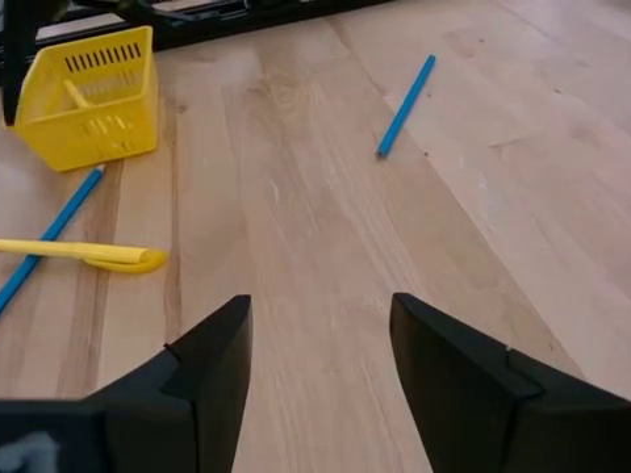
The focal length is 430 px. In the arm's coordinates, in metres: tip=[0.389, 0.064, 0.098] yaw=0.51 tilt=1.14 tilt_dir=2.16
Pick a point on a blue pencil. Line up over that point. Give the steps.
Blue pencil: at (12, 284)
Where the gripper would land: (345, 448)
Gap right in the image ≈ -0.205 m
Gap up in the image ≈ 0.108 m
Image right, in the arm's axes = (cos(yaw), sin(yaw)) = (cos(0.51), sin(0.51)) = (0.873, 0.488)
Image up, in the arm's axes = (-sin(yaw), cos(yaw)) = (-0.488, 0.873)
Move = gap right * image right + gap up * image up = -0.205 * (0.873, 0.488) + 0.108 * (-0.488, 0.873) = (-0.232, -0.006) m
New position = tip + move = (0.389, 0.064) + (-0.232, -0.006) = (0.157, 0.058) m
Distance to move = sqrt((-0.232)^2 + (-0.006)^2) = 0.232 m
Lined up to begin with (within 0.02 m)? 0.232 >= 0.02, so no
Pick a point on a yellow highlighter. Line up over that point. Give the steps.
Yellow highlighter: at (109, 256)
Where the gripper would land: (345, 448)
Gap right in the image ≈ -0.134 m
Gap up in the image ≈ 0.115 m
Image right, in the arm's axes = (cos(yaw), sin(yaw)) = (cos(0.51), sin(0.51)) = (0.873, 0.488)
Image up, in the arm's axes = (-sin(yaw), cos(yaw)) = (-0.488, 0.873)
Move = gap right * image right + gap up * image up = -0.134 * (0.873, 0.488) + 0.115 * (-0.488, 0.873) = (-0.173, 0.035) m
New position = tip + move = (0.389, 0.064) + (-0.173, 0.035) = (0.216, 0.099) m
Distance to move = sqrt((-0.173)^2 + 0.035^2) = 0.177 m
Lined up to begin with (within 0.02 m)? 0.177 >= 0.02, so no
